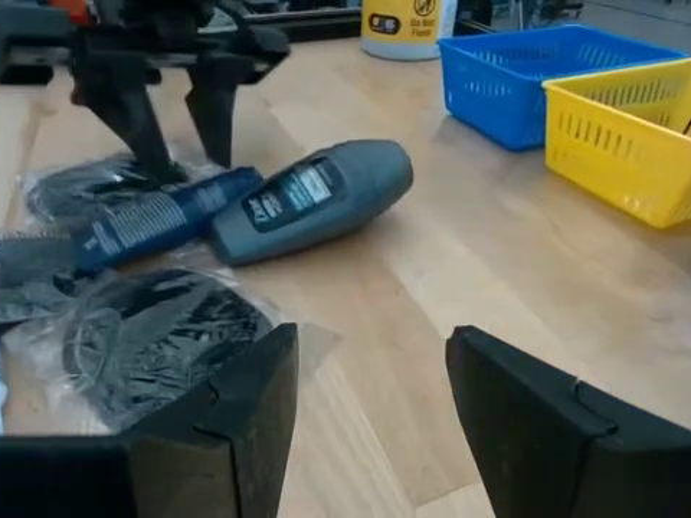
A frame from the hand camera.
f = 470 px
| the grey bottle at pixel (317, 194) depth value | 9.1 inches |
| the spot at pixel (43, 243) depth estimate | 8.8 inches |
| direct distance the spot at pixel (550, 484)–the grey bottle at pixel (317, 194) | 7.1 inches |
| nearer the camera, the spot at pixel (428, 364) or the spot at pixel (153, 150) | the spot at pixel (428, 364) |
